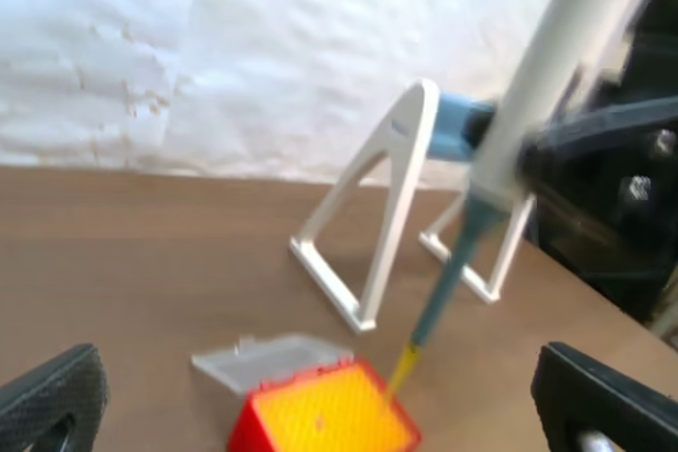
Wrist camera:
Seen from the gripper's frame, the fingertips reach the pipette @ (x=537, y=110) by moving 8.1 cm right, 3.2 cm up and 10.3 cm forward.
The remaining forward travel before the fingers are even with the tip box @ (x=321, y=411) is 15.8 cm.
In the eye-in-hand camera, the up/down gap between the gripper's aim and the tip box @ (x=321, y=411) is 21.2 cm down.
Measured against the claw, the stand @ (x=407, y=192) lies right.
Along where the gripper points, the separation between its tips and the stand @ (x=407, y=192) is 36.3 cm.
